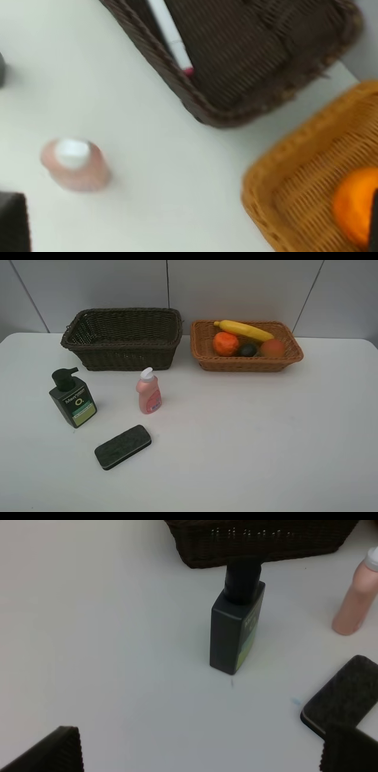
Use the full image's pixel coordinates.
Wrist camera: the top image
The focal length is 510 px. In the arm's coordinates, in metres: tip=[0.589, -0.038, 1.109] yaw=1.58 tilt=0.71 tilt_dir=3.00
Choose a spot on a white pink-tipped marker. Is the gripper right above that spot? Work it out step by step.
White pink-tipped marker: pixel (161, 12)
Where the gripper would land: (137, 243)
Gap right in the picture ≈ 0.020 m
Gap up in the picture ≈ 0.235 m
Picture right, in the arm's axes = (cos(yaw), sin(yaw)) = (cos(1.58), sin(1.58)) = (-0.009, 1.000)
Picture up, in the arm's axes = (-sin(yaw), cos(yaw)) = (-1.000, -0.009)
Move = gap right · picture right + gap up · picture up = 0.020 · (-0.009, 1.000) + 0.235 · (-1.000, -0.009) = (-0.235, 0.018) m
New position = tip + move = (0.589, -0.038) + (-0.235, 0.018) = (0.354, -0.020) m
Length of the move = √((-0.235)² + 0.018²) = 0.236 m
Lined up (within 0.02 m)? 0.236 ≥ 0.02, so no
